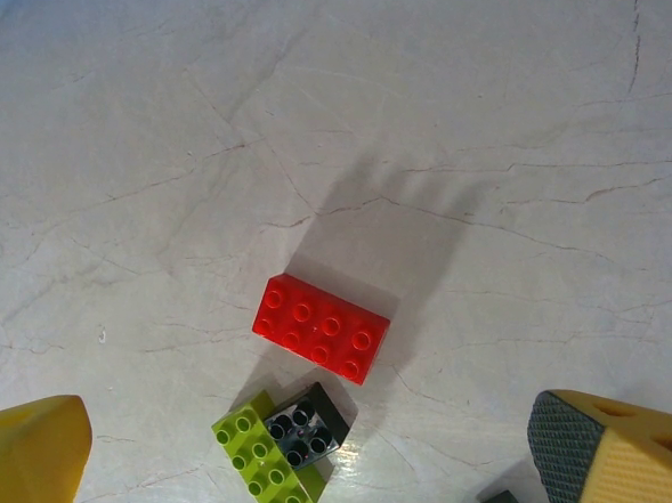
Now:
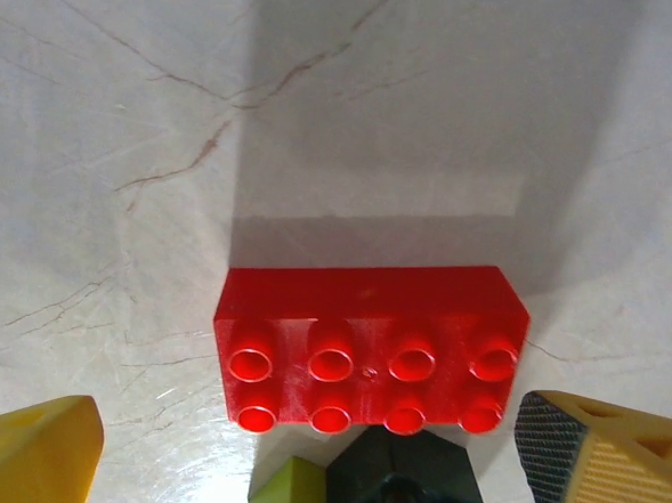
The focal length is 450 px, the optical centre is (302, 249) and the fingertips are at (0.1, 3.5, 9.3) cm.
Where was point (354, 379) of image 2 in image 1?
[308, 327]
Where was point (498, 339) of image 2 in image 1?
[366, 330]
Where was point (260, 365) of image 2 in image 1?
[277, 300]
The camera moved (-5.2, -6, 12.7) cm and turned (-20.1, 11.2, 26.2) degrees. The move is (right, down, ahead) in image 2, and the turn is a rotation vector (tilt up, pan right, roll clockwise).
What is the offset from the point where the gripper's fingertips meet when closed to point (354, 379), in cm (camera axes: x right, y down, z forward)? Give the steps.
Same point in image 1: (308, 327)
Lens distortion: small
Without the rotation = (308, 327) rotated by (20.1, -11.2, -26.2) degrees = (220, 182)
Shift in y = 182 - 379 = -197 px
Pixels from centre = 182 - 249 = -67 px
Depth = (focal length * move down - pixels from centre * move ahead) / shift = (450 * (-6) - (-67) * 12.7) / (-197) = (-2700 - (-850.9)) / (-197) = -1849.1 / (-197) = 9.4 cm
Right of the camera = (x - centre x) * depth / focal length = (354 - 302) * 9.4 / 450 = 1.1 cm
Down from the camera = (y - centre y) * depth / focal length = (379 - 249) * 9.4 / 450 = 2.7 cm
Offset = (right, down, depth) - fingertips = (1.1, 2.7, 9.4) - (0.1, 3.5, 9.3) = (1.0, -0.8, 0.1) cm
If I closed now, would that point be between the fingertips? yes
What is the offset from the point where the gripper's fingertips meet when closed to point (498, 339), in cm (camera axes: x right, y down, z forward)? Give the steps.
Same point in image 1: (366, 330)
Lens distortion: small
Without the rotation = (366, 330) rotated by (20.1, -11.2, -26.2) degrees = (273, 159)
Shift in x = 273 - 498 = -225 px
Pixels from centre = 273 - 302 = -29 px
Depth = (focal length * move right - pixels from centre * move ahead) / shift = (450 * (-5.2) - (-29) * 12.7) / (-225) = (-2340 - (-368.3)) / (-225) = -1971.7 / (-225) = 8.8 cm
Right of the camera = (x - centre x) * depth / focal length = (498 - 302) * 8.8 / 450 = 3.8 cm
Down from the camera = (y - centre y) * depth / focal length = (339 - 249) * 8.8 / 450 = 1.8 cm
Offset = (right, down, depth) - fingertips = (3.8, 1.8, 8.8) - (0.1, 3.5, 9.3) = (3.7, -1.7, -0.5) cm
If I closed now, would that point be between the fingertips? maybe
